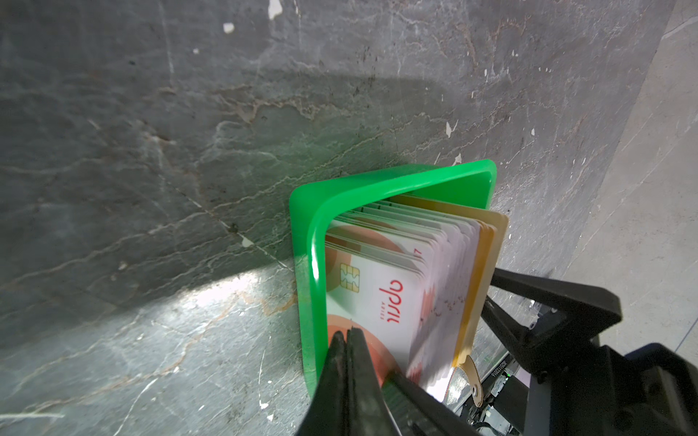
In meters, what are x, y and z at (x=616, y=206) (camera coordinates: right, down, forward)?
(0.539, 0.002, 0.490)

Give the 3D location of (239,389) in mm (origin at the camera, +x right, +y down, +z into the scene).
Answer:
(-54, 84, 119)

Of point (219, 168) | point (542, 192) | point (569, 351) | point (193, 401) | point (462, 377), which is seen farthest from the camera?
point (462, 377)

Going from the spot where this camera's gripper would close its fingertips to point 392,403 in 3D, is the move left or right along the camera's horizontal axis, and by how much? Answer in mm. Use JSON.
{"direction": "right", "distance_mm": 18}

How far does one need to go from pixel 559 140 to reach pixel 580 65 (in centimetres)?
6.8

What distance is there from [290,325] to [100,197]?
91 mm

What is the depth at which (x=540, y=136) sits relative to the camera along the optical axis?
23.0 cm

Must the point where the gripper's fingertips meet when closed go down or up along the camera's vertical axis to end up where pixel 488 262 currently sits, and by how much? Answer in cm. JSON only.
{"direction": "up", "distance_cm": 2.7}

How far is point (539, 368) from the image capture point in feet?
0.50

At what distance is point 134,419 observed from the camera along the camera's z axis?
9.5 centimetres

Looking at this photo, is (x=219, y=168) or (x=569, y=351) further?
(x=569, y=351)

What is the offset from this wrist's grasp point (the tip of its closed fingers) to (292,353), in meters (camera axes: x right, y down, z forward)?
(-0.030, 0.024, 0.038)

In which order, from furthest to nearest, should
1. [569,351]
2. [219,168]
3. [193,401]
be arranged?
1. [569,351]
2. [193,401]
3. [219,168]

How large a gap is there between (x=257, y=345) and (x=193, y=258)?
55mm

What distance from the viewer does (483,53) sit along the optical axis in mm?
146

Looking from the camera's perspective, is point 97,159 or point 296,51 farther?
point 296,51

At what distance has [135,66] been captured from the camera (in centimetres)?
6.6

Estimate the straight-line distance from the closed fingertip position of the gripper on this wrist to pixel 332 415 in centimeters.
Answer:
3.5

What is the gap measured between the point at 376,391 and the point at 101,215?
0.301ft

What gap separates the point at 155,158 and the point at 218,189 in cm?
2.0

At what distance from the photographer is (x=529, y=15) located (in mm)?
161

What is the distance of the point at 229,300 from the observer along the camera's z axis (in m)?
0.10

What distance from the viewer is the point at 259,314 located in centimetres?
11.3

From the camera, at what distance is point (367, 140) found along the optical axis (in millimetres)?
117

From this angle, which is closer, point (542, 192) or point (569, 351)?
point (569, 351)

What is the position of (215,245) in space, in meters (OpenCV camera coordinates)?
(-0.050, 0.014, 0.092)

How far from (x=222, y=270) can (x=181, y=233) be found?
0.02 m
